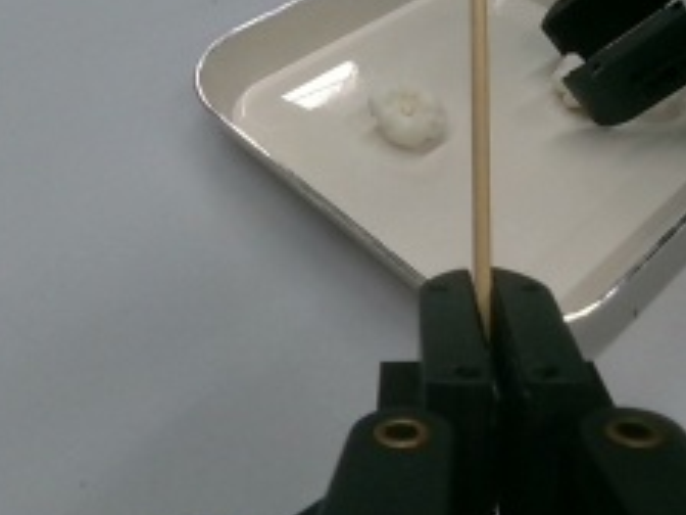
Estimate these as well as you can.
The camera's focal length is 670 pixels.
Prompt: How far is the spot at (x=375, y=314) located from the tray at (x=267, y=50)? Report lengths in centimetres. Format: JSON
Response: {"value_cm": 10.9}

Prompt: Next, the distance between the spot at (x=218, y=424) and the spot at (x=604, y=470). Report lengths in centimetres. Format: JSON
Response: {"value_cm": 11.5}

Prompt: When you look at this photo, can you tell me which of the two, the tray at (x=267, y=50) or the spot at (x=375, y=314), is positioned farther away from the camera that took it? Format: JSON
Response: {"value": "tray at (x=267, y=50)"}

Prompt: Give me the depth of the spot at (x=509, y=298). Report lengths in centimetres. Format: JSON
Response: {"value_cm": 9.3}

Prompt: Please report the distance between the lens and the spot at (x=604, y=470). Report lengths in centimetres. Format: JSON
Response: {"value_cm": 6.0}

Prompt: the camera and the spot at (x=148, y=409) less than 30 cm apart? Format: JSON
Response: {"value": true}

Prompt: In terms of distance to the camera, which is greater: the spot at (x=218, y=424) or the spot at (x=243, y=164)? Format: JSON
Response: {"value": "spot at (x=243, y=164)"}

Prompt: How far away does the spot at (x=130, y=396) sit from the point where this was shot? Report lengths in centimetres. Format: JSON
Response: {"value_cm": 16.5}

